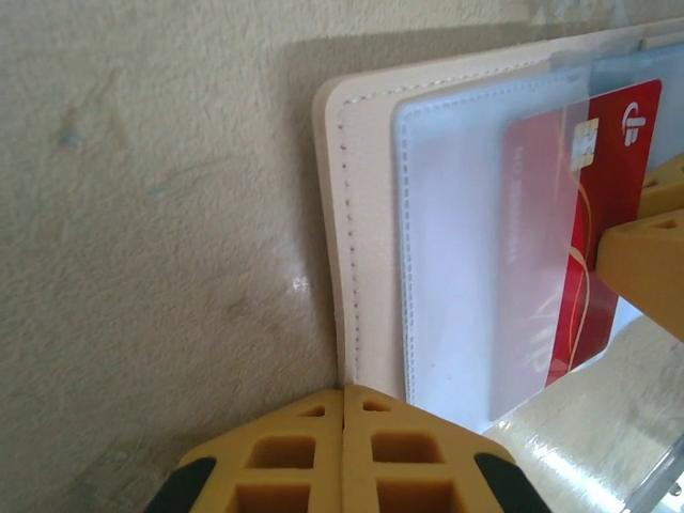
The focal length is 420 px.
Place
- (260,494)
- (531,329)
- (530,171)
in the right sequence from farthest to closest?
(531,329), (530,171), (260,494)

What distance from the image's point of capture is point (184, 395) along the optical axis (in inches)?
2.83

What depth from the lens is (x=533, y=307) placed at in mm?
110

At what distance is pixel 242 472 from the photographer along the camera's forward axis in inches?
2.38

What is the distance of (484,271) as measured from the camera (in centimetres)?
9.6

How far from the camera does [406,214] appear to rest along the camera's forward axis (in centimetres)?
8.0

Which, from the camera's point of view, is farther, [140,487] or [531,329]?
[531,329]

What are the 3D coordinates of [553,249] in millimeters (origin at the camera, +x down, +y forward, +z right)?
(-1, 105, 55)

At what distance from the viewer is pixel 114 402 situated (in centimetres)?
6.5

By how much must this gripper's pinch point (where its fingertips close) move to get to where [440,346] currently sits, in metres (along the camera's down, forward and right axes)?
(-0.012, 0.005, 0.024)

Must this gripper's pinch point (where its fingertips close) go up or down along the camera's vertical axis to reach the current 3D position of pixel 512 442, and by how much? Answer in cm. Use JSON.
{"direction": "down", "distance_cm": 3.6}

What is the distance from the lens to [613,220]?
11.2 centimetres

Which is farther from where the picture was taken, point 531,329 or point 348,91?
point 531,329

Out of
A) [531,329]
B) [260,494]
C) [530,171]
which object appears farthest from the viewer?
[531,329]

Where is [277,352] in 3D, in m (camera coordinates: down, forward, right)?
(0.019, 0.080, -0.012)

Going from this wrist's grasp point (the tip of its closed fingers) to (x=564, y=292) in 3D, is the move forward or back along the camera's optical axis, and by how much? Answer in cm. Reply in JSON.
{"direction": "forward", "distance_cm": 2.0}

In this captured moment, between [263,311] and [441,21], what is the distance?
62 millimetres

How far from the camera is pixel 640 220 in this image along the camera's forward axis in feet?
0.354

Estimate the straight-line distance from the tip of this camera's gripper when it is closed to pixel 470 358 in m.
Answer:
0.036

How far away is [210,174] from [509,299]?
3.10 inches

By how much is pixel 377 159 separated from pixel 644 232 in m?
0.076

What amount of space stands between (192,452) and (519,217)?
82 millimetres

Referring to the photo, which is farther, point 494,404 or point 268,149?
point 494,404

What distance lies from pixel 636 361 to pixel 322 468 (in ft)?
0.683

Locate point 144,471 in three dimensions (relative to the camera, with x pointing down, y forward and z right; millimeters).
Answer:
(38, 72, -34)

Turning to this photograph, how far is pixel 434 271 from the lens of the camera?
0.089m
